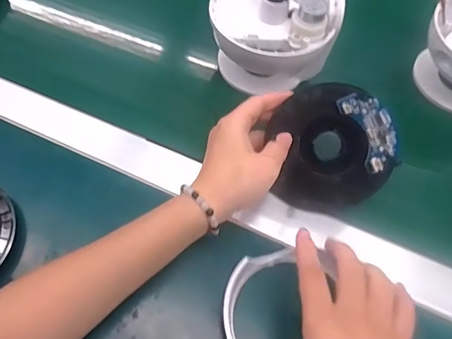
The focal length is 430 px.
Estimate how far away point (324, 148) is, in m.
0.353
